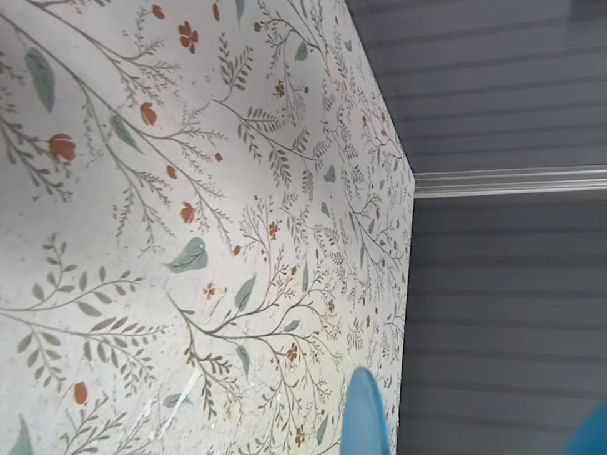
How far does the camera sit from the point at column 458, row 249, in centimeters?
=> That's 84.5 cm.
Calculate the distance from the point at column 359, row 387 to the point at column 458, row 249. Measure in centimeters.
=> The distance is about 79.0 cm.
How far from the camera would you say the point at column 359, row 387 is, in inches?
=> 4.7 in or so.
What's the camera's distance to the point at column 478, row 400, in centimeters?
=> Maybe 71.9 cm.
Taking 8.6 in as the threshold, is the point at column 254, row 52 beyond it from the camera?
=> Yes
